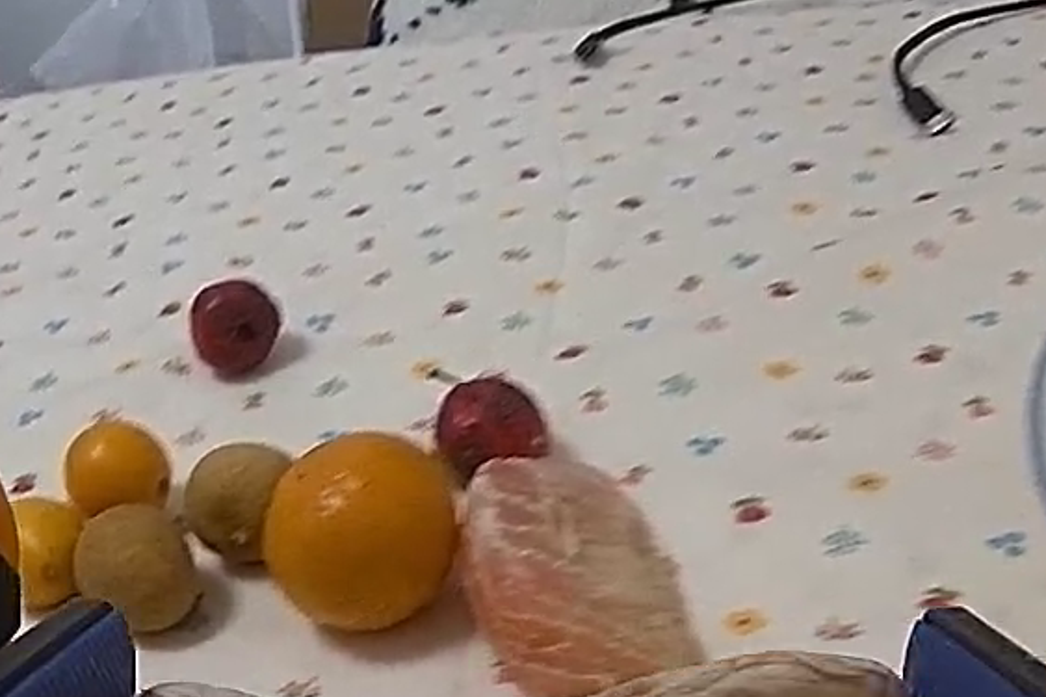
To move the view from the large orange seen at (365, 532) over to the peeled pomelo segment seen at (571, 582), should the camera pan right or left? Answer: right
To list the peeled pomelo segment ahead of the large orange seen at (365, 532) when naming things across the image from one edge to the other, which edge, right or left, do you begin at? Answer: right
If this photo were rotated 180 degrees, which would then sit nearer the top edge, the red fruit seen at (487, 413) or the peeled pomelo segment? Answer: the peeled pomelo segment
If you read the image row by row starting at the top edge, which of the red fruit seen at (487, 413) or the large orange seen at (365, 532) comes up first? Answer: the red fruit
